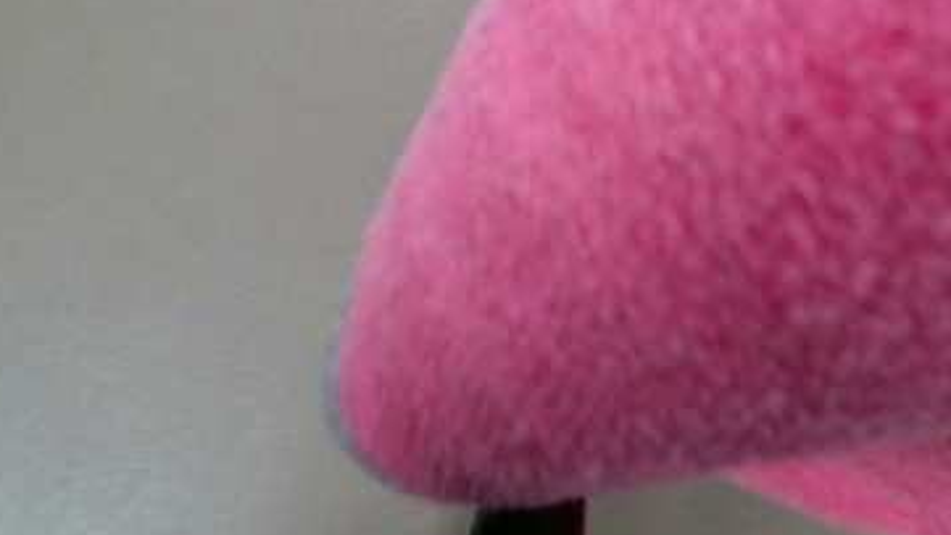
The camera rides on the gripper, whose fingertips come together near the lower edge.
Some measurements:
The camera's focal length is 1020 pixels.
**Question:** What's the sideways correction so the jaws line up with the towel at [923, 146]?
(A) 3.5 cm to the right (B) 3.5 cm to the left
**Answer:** A

